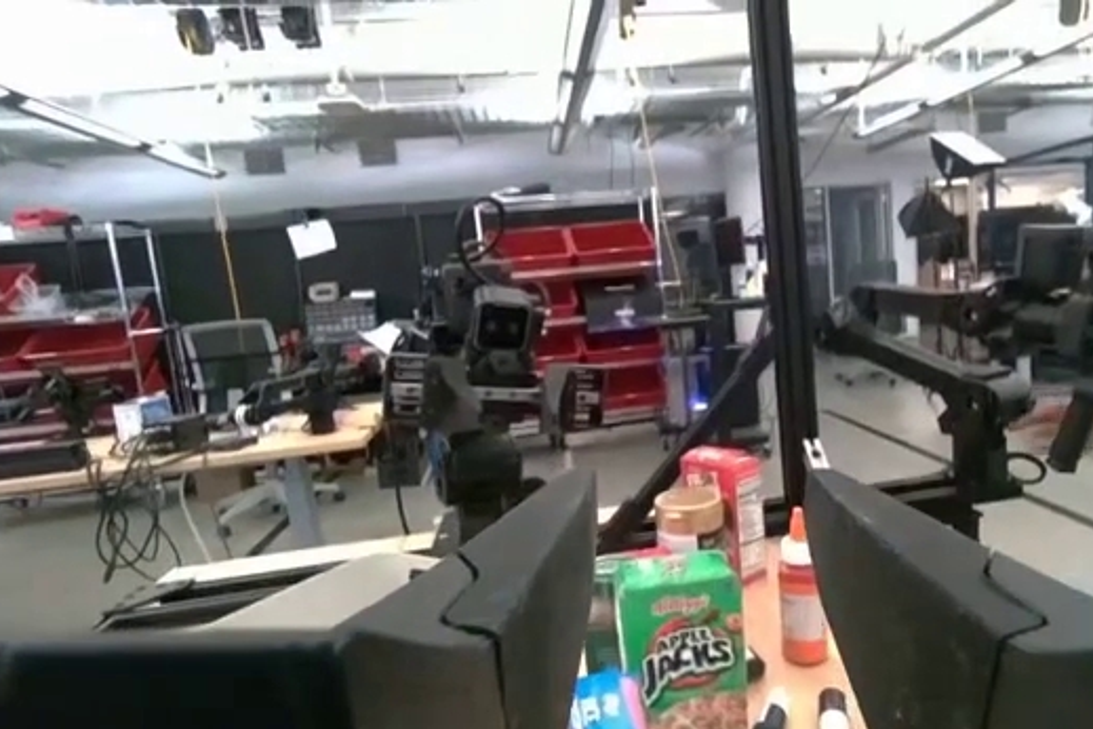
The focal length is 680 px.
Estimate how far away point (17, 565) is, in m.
3.096
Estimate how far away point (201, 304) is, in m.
4.208
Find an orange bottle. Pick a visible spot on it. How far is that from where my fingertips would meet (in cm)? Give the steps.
Where the fingertips would meet: at (706, 504), depth: about 11.0 cm
Orange bottle: at (799, 597), depth: about 51.3 cm
Forward = object depth - fingertip depth = 51.3 - 11.0 = 40.3 cm
Right of the fingertips: about 10.7 cm
Down from the fingertips: about 14.1 cm
Distance = sqrt(forward^2 + right^2 + down^2) = sqrt(40.3^2 + 10.7^2 + 14.1^2) = 44.0 cm
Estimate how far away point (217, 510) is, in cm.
354.4
